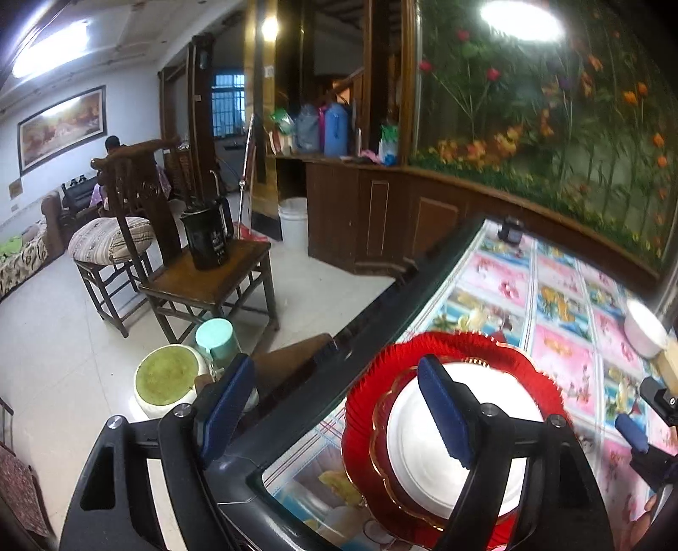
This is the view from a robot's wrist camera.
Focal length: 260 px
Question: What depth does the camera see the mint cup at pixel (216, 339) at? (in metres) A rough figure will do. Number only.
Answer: 0.35

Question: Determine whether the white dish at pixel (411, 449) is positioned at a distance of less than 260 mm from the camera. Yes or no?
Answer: yes

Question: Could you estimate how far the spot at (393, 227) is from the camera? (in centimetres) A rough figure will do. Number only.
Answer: 154

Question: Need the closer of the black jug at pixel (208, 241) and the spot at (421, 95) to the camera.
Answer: black jug at pixel (208, 241)

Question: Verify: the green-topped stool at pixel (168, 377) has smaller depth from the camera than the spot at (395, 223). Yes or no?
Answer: yes

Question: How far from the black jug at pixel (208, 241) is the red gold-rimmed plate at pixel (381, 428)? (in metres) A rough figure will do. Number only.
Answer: 0.86

